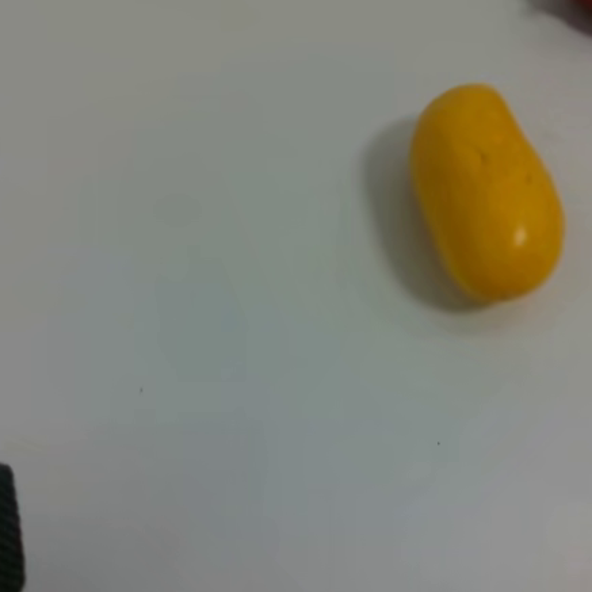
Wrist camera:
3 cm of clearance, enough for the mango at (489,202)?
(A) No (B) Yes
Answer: (A)
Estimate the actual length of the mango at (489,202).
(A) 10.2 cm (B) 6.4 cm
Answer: (A)
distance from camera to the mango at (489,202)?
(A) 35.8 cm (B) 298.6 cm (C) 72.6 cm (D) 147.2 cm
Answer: (A)
